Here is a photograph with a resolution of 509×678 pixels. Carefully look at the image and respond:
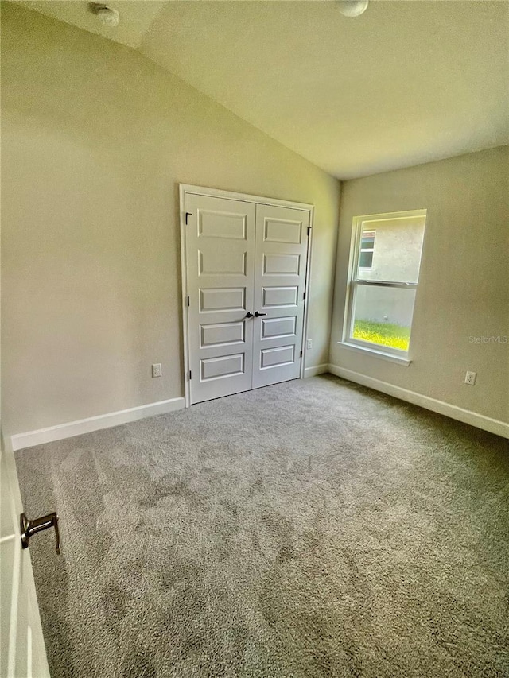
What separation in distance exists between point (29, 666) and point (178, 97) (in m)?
3.28

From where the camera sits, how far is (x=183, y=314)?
9.78 ft

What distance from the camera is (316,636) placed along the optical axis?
1.26 m

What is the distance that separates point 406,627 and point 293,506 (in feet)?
2.48

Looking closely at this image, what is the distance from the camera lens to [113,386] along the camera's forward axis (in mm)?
2779

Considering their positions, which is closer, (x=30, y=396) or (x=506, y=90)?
(x=506, y=90)

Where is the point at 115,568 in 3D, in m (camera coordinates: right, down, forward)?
(-0.66, 1.09, 1.52)

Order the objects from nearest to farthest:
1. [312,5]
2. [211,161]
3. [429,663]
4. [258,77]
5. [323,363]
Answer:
[429,663] → [312,5] → [258,77] → [211,161] → [323,363]

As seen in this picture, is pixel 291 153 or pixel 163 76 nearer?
pixel 163 76

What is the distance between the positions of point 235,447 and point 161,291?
148 cm

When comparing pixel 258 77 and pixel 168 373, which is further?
pixel 168 373

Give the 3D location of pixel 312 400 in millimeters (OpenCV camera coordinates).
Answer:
(627, 657, 3438)

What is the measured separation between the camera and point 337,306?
162 inches

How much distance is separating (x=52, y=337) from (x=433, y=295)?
11.1ft

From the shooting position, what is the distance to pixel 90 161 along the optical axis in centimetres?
236

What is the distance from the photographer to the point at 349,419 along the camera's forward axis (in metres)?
3.04

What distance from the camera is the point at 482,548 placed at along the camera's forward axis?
1.68 m

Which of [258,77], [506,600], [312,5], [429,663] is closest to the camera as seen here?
[429,663]

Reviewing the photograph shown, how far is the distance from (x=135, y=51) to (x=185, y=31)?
54cm

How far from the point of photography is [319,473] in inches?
88.7

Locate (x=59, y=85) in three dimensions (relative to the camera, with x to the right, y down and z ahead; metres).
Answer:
(-1.33, -1.73, 2.18)

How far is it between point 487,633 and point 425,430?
172cm

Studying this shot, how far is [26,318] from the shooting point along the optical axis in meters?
2.32
